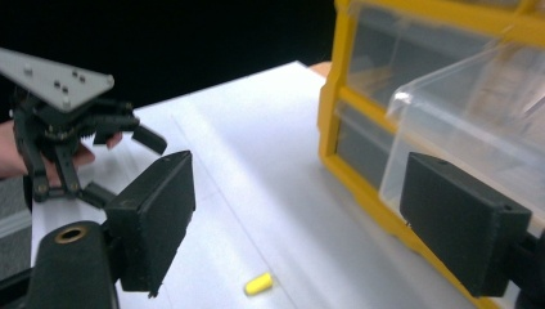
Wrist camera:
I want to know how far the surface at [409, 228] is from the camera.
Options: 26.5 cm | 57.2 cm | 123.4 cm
26.5 cm
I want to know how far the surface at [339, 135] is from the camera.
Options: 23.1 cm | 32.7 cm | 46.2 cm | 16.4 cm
32.7 cm
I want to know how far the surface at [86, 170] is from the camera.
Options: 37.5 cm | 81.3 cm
37.5 cm
